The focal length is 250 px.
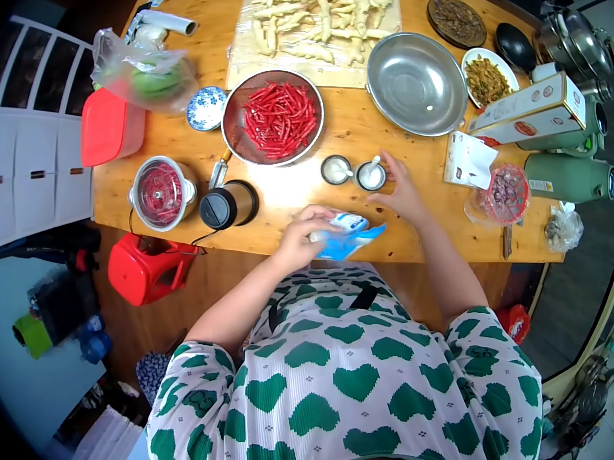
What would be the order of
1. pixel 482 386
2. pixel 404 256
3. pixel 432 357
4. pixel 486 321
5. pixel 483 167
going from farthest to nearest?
1. pixel 404 256
2. pixel 483 167
3. pixel 486 321
4. pixel 432 357
5. pixel 482 386

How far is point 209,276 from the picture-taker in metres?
1.459

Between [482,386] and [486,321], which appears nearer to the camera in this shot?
[482,386]

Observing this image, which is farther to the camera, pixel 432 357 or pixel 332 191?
pixel 332 191

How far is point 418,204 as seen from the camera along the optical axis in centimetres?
46.7

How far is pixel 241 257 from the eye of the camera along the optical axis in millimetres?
1398

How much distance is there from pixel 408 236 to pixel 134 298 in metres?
1.314

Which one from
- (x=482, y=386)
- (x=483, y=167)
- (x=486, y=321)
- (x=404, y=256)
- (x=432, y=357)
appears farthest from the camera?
(x=404, y=256)

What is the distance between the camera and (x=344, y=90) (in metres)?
0.512

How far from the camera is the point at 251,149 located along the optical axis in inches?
21.26

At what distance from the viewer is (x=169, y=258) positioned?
1.158 metres

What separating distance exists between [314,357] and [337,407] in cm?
6.6

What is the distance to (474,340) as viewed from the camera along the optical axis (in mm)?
255

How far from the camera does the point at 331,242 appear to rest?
42.8 centimetres

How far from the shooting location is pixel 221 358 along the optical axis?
32.6 centimetres

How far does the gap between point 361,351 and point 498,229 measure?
1.938 feet

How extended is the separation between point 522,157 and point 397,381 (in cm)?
72.1

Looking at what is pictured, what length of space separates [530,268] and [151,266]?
8.464ft

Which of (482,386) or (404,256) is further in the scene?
(404,256)

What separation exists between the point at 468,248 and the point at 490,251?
95mm

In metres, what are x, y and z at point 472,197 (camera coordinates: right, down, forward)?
(0.432, -0.082, 0.536)

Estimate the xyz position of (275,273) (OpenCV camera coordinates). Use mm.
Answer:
(-57, 77, 432)

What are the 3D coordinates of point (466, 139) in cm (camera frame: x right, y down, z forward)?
(37.6, -21.4, 46.7)
